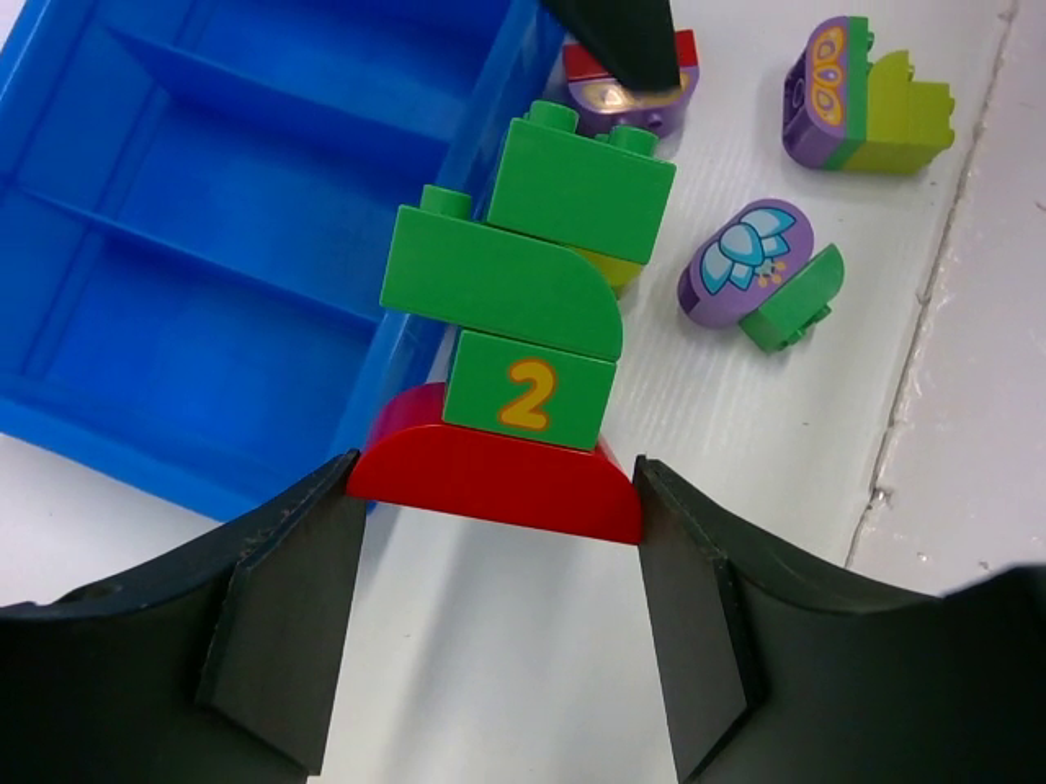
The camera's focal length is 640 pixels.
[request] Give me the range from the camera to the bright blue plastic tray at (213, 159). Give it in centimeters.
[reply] 33.4 centimeters.
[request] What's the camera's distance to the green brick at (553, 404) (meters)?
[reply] 0.127 meters.
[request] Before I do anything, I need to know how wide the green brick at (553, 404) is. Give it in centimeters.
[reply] 1.8 centimeters.
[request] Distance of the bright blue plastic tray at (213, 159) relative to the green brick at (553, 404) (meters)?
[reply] 0.296 meters.
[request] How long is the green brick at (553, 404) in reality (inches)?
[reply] 1.2 inches.
